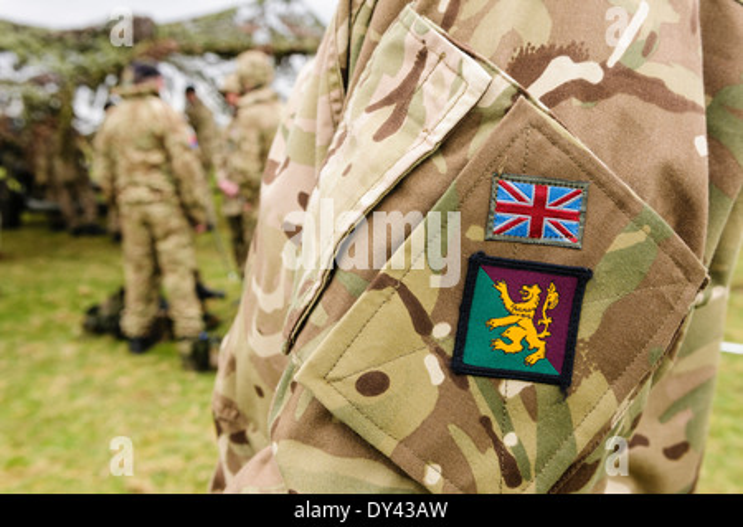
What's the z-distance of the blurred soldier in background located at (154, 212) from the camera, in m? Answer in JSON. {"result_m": 4.822}
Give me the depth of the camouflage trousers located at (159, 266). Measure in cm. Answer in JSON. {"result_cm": 505.7}
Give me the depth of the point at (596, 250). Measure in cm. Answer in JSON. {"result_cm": 148.3}
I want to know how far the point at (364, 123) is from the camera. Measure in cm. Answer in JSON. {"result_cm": 154.1}
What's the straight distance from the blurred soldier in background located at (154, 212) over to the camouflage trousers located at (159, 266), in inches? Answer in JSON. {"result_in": 15.5}
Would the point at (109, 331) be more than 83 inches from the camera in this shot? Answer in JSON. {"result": true}
